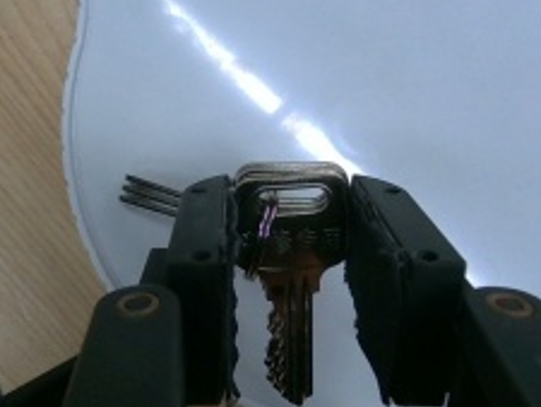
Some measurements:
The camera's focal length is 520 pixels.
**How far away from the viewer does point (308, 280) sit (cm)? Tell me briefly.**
Estimated at 10.4 centimetres.

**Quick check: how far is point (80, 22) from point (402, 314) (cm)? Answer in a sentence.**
They're about 11.7 centimetres apart.

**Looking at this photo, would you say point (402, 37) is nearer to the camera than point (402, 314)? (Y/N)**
N

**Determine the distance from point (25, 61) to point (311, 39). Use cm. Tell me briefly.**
Somewhere around 8.7 centimetres.

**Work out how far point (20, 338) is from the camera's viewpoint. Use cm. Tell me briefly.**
Maybe 15.5 centimetres.

